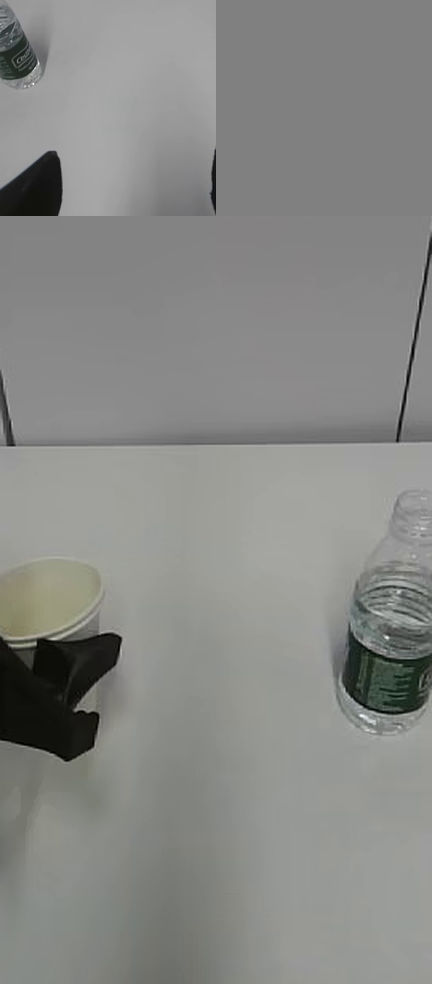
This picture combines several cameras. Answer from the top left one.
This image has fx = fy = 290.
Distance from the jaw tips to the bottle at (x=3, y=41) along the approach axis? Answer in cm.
26.9
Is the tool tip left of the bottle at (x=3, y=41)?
No
